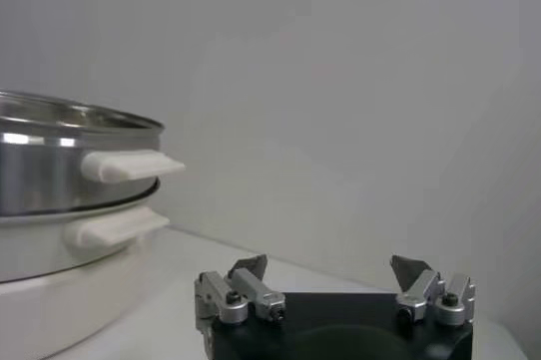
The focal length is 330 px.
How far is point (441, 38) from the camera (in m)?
0.504
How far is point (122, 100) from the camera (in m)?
0.641
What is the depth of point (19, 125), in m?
0.234
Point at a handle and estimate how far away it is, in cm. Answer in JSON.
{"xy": [108, 168], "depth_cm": 26.9}
